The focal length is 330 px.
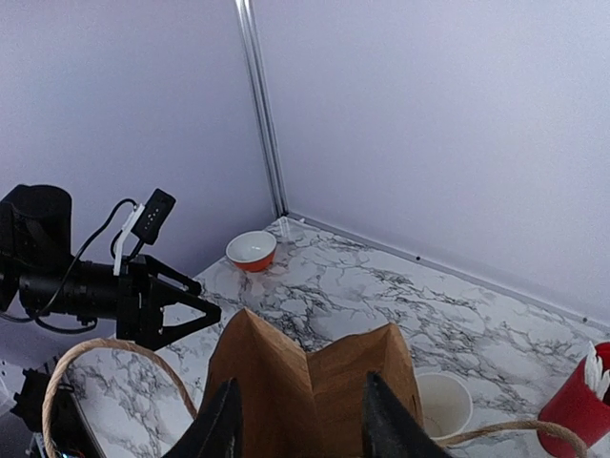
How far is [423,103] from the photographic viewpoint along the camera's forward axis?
1.807ft

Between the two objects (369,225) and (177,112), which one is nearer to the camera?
(177,112)

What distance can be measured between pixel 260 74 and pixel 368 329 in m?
0.66

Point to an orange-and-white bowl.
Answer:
(252, 251)

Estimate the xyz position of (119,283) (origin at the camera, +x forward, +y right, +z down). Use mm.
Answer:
(265, -160, 52)

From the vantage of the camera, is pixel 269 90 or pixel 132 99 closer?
pixel 132 99

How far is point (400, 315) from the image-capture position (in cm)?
57.9

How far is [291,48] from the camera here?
691mm

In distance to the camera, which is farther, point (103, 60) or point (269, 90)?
point (269, 90)

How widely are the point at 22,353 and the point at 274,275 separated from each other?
0.61 meters

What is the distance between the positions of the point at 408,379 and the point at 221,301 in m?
0.56

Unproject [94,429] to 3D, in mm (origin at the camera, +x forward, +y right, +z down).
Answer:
(424, -355, 356)

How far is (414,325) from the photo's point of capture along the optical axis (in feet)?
1.81

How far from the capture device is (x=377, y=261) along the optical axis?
28.33 inches

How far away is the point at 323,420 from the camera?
239mm

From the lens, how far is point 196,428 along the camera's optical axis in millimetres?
64

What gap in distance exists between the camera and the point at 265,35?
28.44 inches

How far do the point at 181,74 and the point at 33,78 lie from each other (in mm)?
328
